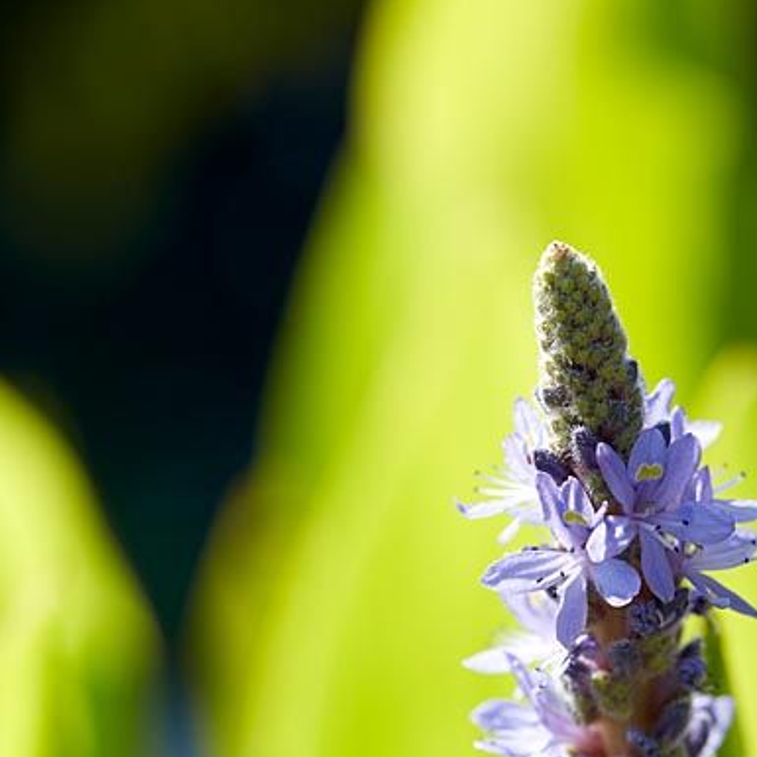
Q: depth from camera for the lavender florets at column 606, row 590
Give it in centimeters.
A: 32.4 cm
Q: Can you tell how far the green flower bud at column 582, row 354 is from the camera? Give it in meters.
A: 0.323 m
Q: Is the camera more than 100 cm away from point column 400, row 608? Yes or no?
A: no
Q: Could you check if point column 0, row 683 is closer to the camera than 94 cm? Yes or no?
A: yes
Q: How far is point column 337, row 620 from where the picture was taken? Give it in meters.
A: 0.518 m
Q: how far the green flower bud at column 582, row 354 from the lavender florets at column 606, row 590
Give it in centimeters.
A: 2.4 cm
